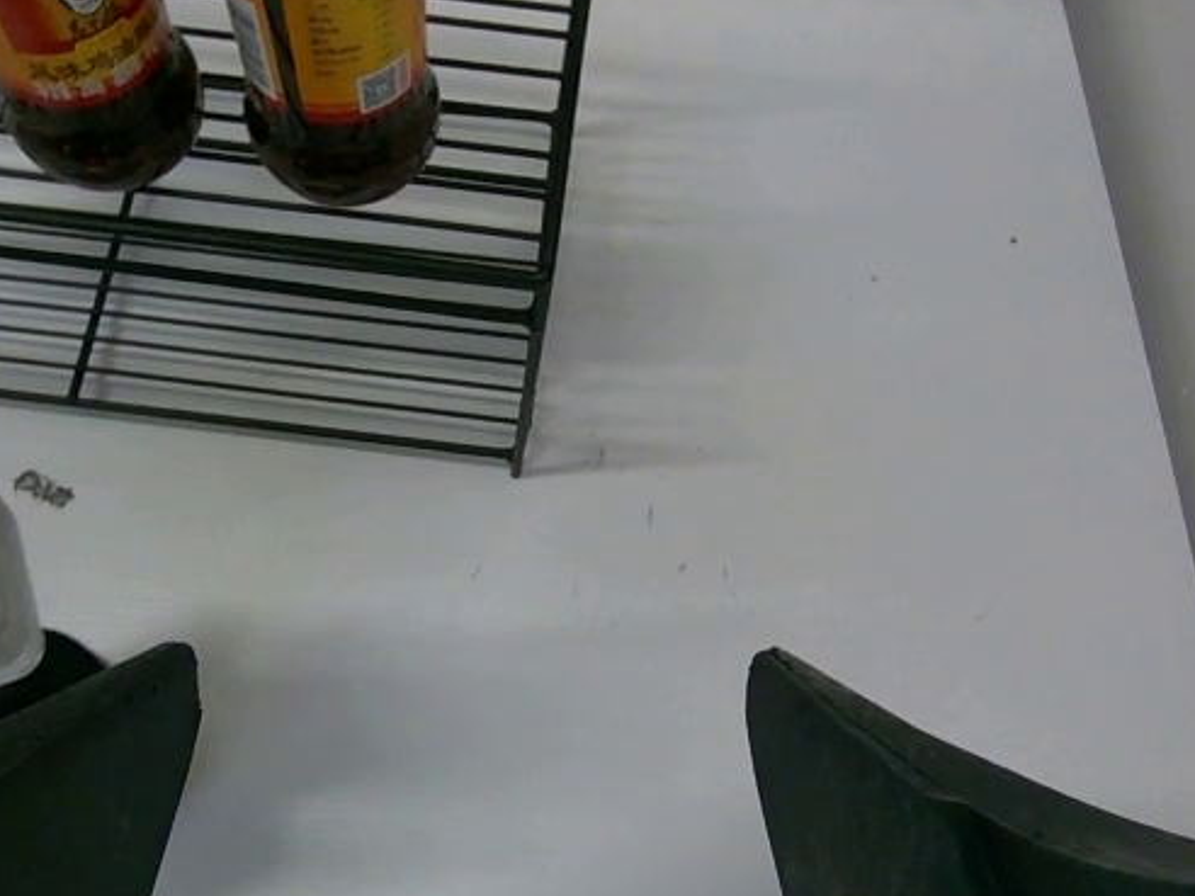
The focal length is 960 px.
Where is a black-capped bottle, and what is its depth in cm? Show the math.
Location: (81, 49)
Edges: (2, 96), (166, 17)
Size in pixels = sqrt((166 - 2)^2 + (96 - 17)^2) = 182 px
Physical size ≈ 5.5 cm
Distance from the camera = focal length * physical size / size in pixels = 960 * 5.5 / 182 = 29.0 cm
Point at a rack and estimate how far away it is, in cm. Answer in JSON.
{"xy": [205, 297], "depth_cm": 47.2}
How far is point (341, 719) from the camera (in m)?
0.419
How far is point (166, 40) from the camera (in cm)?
29.5
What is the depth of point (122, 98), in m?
0.291
